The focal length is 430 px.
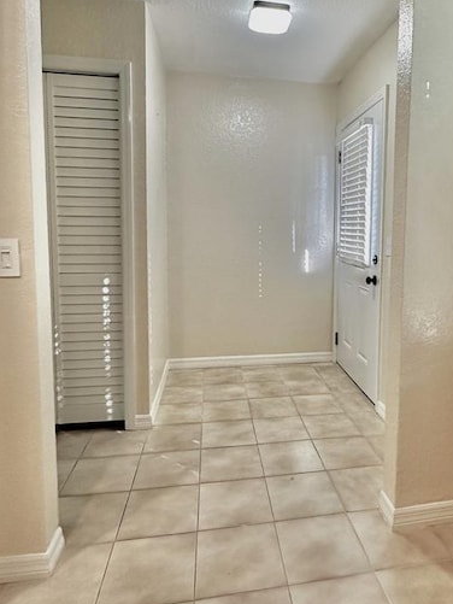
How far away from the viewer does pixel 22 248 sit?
1.53 meters

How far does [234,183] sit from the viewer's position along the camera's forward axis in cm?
352

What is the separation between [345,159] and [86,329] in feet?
7.49

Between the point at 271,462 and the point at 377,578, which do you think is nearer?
the point at 377,578

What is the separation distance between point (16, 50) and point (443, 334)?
6.03 ft

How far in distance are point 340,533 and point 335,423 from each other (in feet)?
3.18

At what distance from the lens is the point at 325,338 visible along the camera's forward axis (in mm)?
3843

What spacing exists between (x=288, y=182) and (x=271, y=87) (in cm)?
80

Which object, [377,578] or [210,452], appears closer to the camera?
[377,578]

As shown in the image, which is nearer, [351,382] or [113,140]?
[113,140]

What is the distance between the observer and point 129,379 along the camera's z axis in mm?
2749

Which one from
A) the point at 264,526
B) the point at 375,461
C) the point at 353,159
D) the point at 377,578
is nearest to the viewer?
the point at 377,578

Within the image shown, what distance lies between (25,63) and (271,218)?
2.42 meters

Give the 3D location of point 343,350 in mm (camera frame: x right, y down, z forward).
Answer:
(1019, 400, 3564)

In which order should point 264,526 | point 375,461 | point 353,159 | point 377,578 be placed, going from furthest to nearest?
point 353,159
point 375,461
point 264,526
point 377,578

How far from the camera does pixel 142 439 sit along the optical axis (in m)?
2.69

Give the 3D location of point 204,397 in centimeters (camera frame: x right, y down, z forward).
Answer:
(-13, 67, 323)

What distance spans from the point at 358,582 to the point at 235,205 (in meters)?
2.74

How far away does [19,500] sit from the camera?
1.69 meters

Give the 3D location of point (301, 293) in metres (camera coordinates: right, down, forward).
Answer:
(0.69, -0.09, 3.75)

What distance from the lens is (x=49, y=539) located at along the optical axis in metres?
1.76

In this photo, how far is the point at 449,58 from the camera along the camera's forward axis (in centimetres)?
145

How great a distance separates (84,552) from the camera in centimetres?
183
